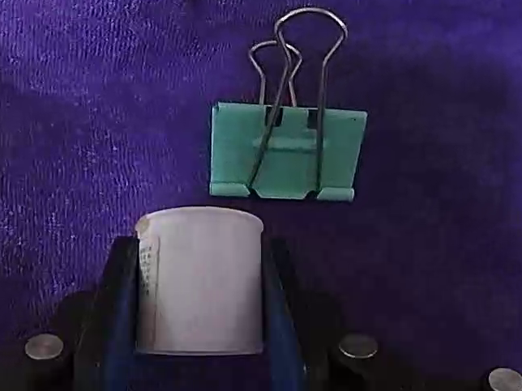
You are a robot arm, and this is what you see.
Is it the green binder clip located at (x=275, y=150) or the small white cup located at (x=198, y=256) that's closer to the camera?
small white cup
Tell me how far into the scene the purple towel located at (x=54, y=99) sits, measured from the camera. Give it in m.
0.136
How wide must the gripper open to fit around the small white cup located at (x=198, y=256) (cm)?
2.6
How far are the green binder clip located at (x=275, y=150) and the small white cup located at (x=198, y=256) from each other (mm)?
42
